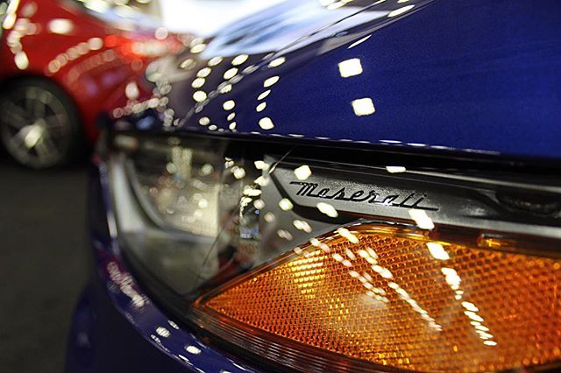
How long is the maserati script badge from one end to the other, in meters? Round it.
0.07 metres
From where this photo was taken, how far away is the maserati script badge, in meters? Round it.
0.43 metres
